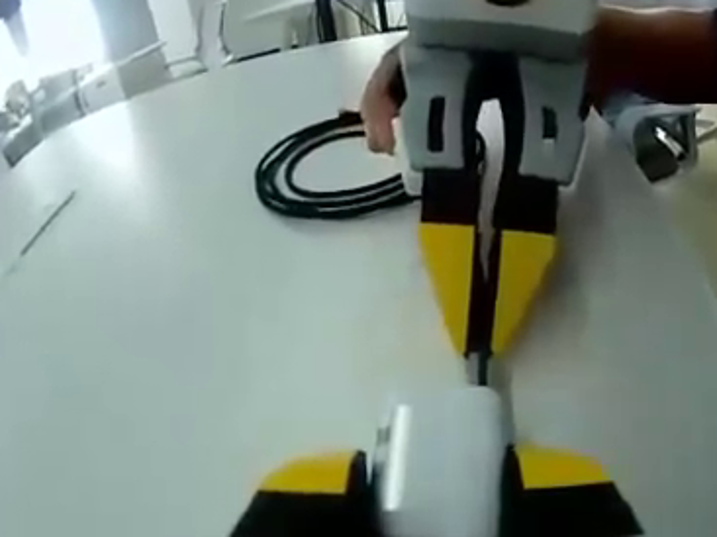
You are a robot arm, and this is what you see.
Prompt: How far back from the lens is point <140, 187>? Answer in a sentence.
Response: From the look of it, point <140, 187> is 37.0 cm from the camera.

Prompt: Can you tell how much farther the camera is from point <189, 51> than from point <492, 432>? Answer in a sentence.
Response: Point <189, 51> is farther from the camera than point <492, 432> by 358.8 cm.

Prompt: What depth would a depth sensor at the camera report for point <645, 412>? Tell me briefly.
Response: The range from the camera to point <645, 412> is 11.8 cm.

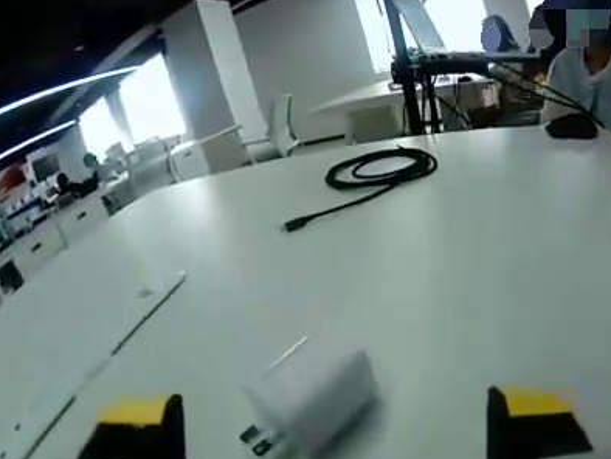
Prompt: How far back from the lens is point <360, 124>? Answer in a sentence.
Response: From the look of it, point <360, 124> is 225.0 cm from the camera.

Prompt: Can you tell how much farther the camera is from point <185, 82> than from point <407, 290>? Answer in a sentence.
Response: Point <185, 82> is farther from the camera than point <407, 290> by 373.2 cm.

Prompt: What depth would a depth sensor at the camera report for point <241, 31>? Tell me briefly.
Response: The range from the camera to point <241, 31> is 445.7 cm.

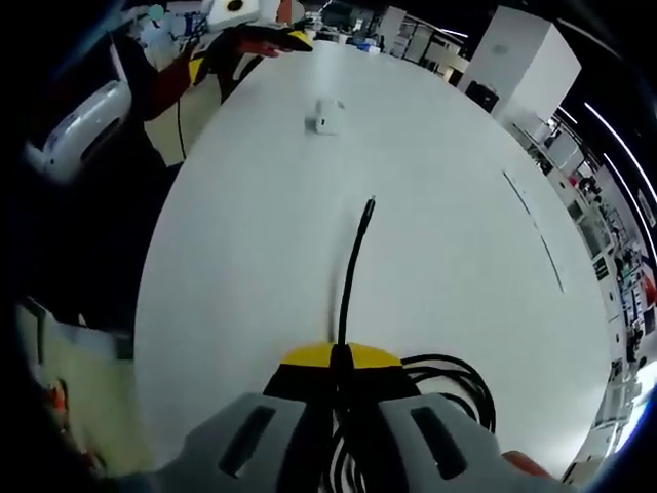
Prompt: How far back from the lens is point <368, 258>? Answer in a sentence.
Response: From the look of it, point <368, 258> is 16.7 cm from the camera.

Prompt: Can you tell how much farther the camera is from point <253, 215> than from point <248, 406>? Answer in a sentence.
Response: Point <253, 215> is farther from the camera than point <248, 406> by 11.3 cm.

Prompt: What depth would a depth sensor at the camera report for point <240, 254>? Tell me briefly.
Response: The range from the camera to point <240, 254> is 14.4 cm.

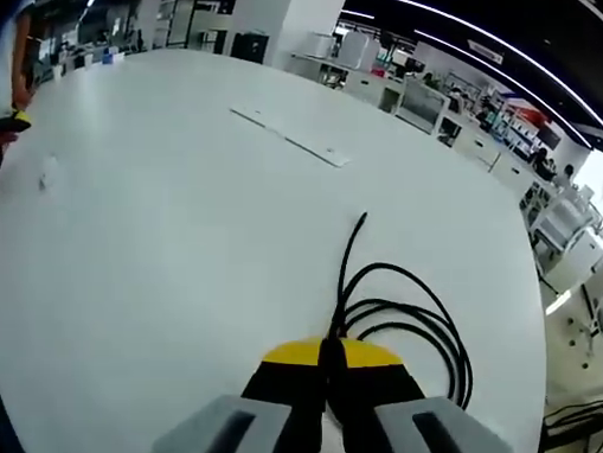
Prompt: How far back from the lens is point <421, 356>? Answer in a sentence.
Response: From the look of it, point <421, 356> is 18.8 cm from the camera.

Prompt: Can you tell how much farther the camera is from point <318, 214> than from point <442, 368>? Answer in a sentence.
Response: Point <318, 214> is farther from the camera than point <442, 368> by 12.5 cm.

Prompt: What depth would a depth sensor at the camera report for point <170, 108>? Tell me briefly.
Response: The range from the camera to point <170, 108> is 46.3 cm.

